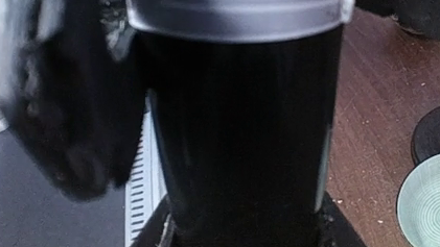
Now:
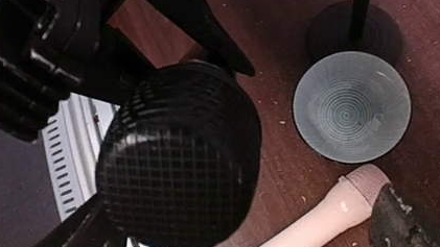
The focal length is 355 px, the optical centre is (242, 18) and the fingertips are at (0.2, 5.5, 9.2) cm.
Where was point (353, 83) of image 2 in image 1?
out of view
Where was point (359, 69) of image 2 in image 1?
out of view
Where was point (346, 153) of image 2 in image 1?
out of view
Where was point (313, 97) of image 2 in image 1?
[415, 197]
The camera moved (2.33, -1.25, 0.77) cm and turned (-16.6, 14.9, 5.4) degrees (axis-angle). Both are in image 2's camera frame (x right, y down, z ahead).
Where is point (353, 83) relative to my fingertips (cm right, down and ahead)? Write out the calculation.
Same point in image 1: out of view, so can't triangulate
Depth ≈ 33.9 cm
Right of the camera ≈ 11.1 cm
Down from the camera ≈ 6.5 cm
Offset = (right, down, depth) − fingertips = (11.1, 6.5, 33.9) − (0.2, 5.5, 9.2) = (10.9, 1.0, 24.7) cm
Between the fingers? no
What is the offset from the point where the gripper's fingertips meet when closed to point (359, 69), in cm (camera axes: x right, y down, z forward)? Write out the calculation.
Same point in image 1: out of view, so can't triangulate
Depth ≈ 33.5 cm
Right of the camera ≈ 11.5 cm
Down from the camera ≈ 5.0 cm
Offset = (right, down, depth) − fingertips = (11.5, 5.0, 33.5) − (0.2, 5.5, 9.2) = (11.3, -0.5, 24.3) cm
Between the fingers? no
